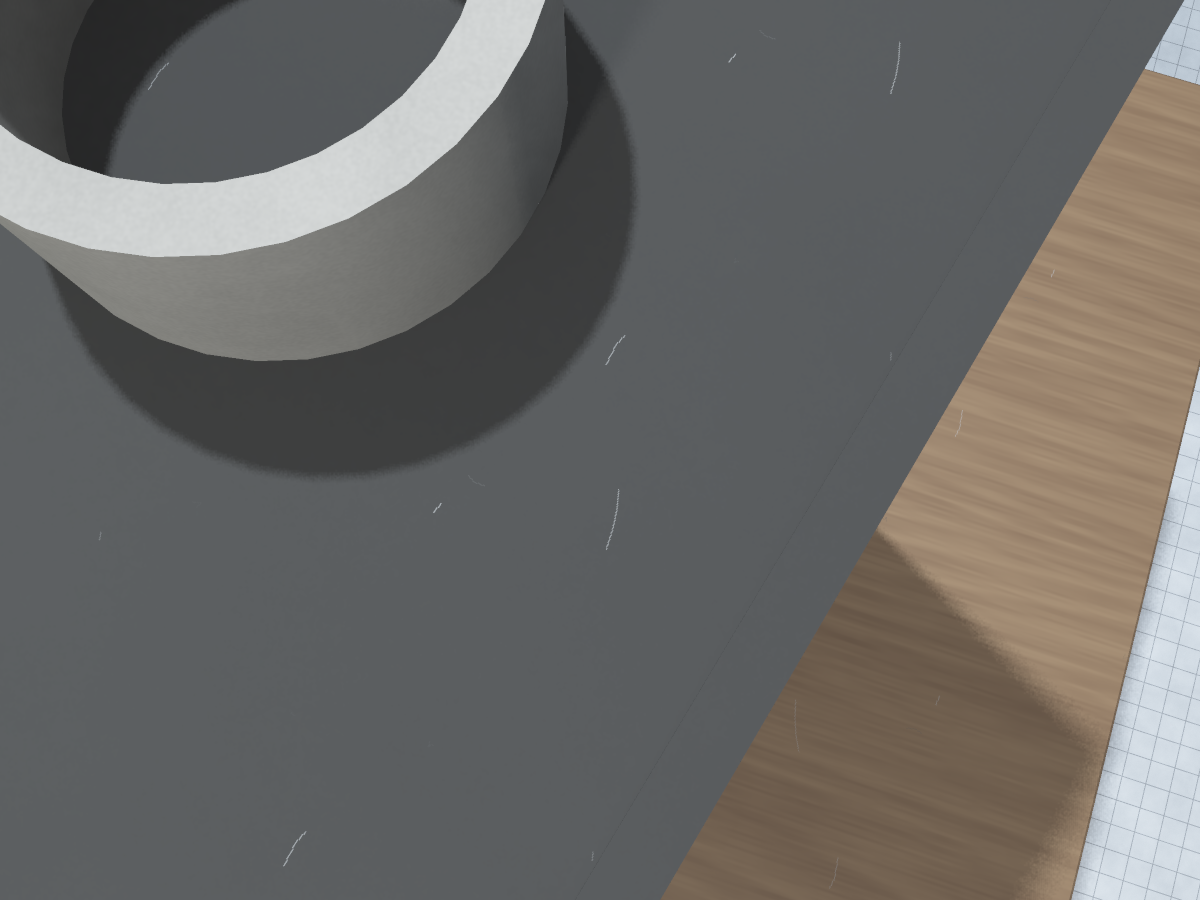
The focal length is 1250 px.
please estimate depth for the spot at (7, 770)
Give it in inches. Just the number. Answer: 7.5
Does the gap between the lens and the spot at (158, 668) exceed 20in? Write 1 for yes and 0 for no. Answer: 0
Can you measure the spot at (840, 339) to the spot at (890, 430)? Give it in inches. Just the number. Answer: 0.7
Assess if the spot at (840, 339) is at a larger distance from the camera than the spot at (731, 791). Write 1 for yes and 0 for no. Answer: 0
